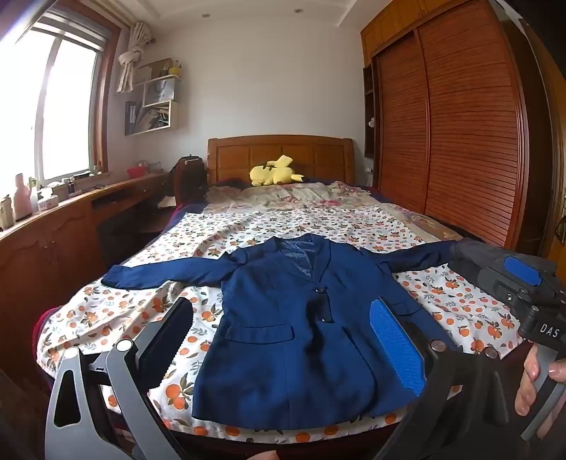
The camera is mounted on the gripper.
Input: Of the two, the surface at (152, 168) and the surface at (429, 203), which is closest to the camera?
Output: the surface at (429, 203)
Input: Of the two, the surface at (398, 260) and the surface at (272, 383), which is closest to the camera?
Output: the surface at (272, 383)
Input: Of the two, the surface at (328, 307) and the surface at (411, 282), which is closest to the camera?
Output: the surface at (328, 307)
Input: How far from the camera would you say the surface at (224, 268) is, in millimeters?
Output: 603 mm
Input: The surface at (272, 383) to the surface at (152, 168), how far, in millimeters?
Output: 2415 mm
